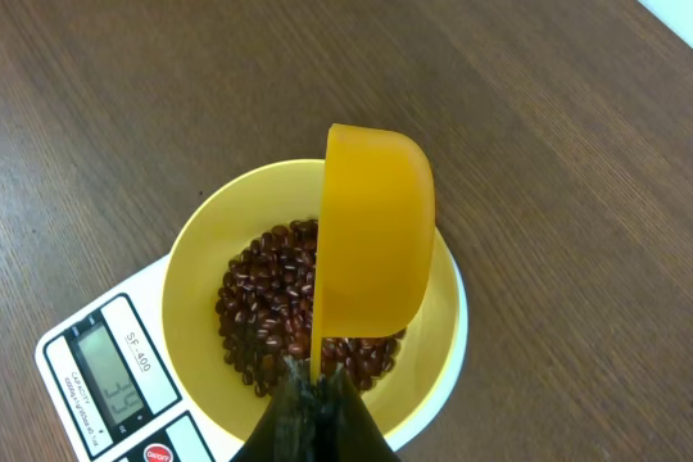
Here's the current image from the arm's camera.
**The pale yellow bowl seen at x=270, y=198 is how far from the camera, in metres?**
0.198 metres, roughly.

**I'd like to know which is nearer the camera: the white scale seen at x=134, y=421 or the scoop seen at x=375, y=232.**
That's the scoop.

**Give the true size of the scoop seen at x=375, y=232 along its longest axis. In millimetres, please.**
Best guess, 58 millimetres.

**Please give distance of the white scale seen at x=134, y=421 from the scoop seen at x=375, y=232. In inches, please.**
About 7.1 inches.

